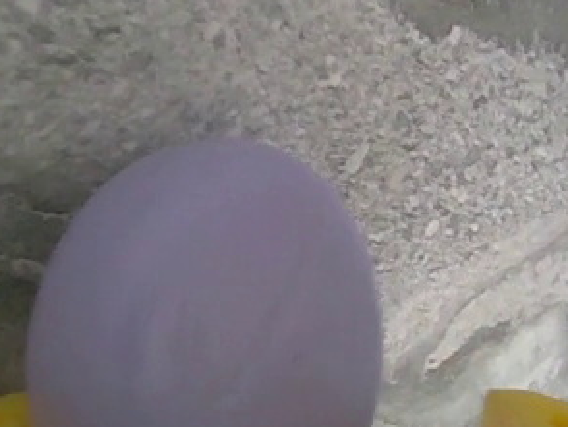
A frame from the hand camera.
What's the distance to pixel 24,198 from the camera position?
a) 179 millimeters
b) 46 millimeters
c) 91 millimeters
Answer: c
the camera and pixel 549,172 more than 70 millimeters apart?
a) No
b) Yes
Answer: b
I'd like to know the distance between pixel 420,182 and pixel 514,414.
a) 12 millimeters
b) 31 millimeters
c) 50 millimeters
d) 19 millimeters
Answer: c
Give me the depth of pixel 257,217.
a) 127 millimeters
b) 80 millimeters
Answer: b
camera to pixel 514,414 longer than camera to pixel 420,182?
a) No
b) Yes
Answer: a
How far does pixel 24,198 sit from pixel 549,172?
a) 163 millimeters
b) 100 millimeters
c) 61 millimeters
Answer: b
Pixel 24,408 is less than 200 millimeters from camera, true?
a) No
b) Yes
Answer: b
